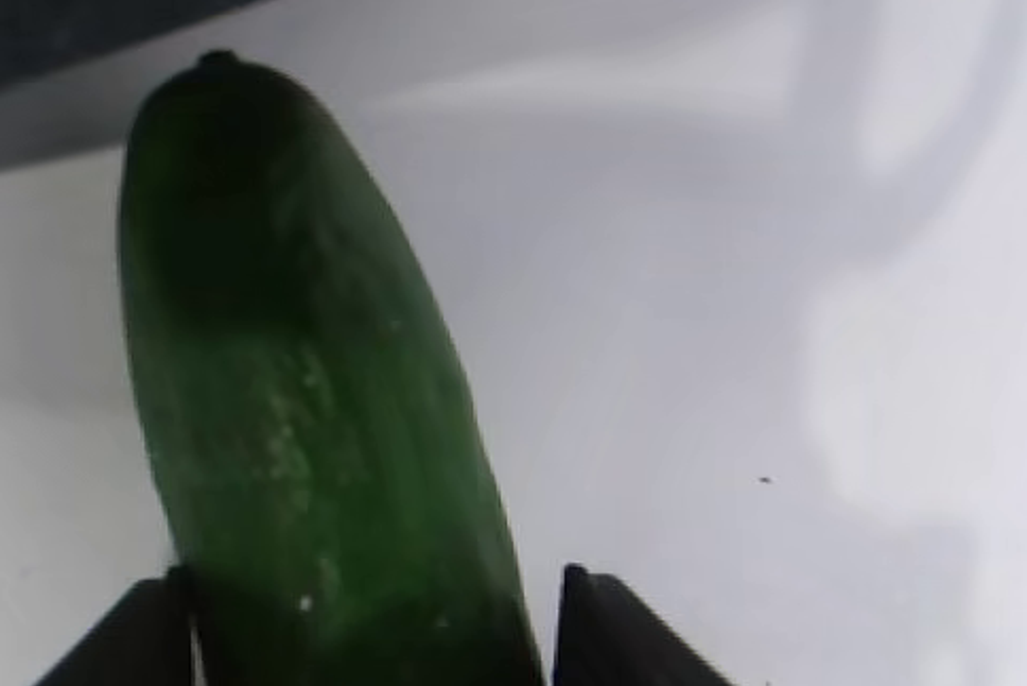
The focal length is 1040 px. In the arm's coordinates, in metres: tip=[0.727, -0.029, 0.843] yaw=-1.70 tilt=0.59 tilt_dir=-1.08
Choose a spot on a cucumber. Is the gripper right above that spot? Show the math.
Cucumber: at (312, 523)
Spot straight below the gripper: (370, 636)
Gap right in the picture: about -0.013 m
Gap up in the picture: about 0.016 m
Picture right, in the arm's axes = (cos(yaw), sin(yaw)) = (cos(-1.70), sin(-1.70)) = (-0.129, -0.992)
Picture up, in the arm's axes = (-sin(yaw), cos(yaw)) = (0.992, -0.129)
Move = gap right * picture right + gap up * picture up = -0.013 * (-0.129, -0.992) + 0.016 * (0.992, -0.129) = (0.018, 0.011) m
Target = tip + move = (0.727, -0.029) + (0.018, 0.011) = (0.745, -0.018) m
Length of the move = sqrt(0.018^2 + 0.011^2) = 0.021 m
Lined up (within 0.02 m)? 0.021 >= 0.02, so no
